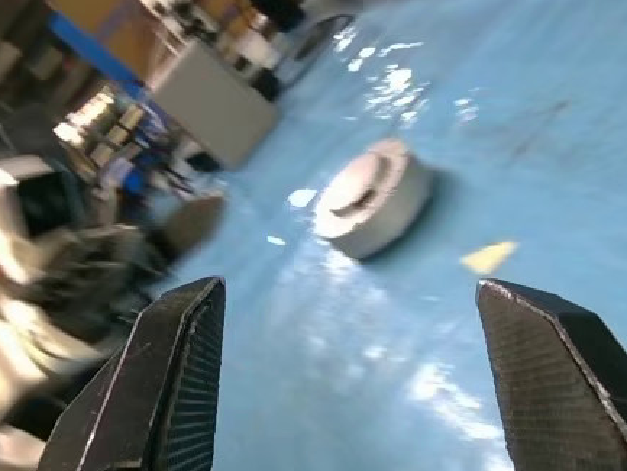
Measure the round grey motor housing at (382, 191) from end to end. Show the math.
True size ≈ 8.1 cm
Edge pixels: (332, 242), (416, 158)
Size in pixels = √((416 − 332)² + (242 − 158)²) = 119 px
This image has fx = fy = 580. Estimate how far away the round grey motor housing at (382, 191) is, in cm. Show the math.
Distance = focal length × true size ÷ size in pixels = 580 × 8.1 ÷ 119 = 39.5 cm
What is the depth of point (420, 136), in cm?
48.5
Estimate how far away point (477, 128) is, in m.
0.427
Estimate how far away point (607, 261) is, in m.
0.263
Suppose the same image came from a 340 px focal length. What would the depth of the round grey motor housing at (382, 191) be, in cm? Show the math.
Distance = focal length × true size ÷ size in pixels = 340 × 8.1 ÷ 119 = 23.1 cm
